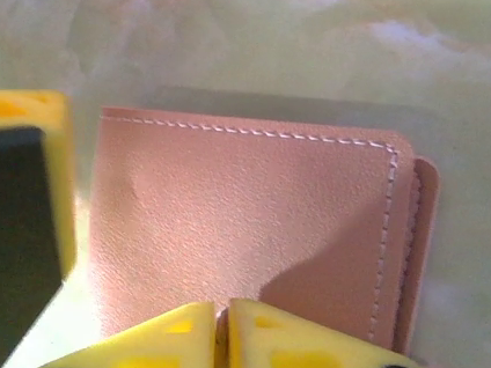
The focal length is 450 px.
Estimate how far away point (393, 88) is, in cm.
9.4
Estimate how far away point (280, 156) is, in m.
0.098
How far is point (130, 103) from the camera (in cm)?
12.2
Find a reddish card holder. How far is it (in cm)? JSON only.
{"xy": [306, 219], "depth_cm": 9.6}
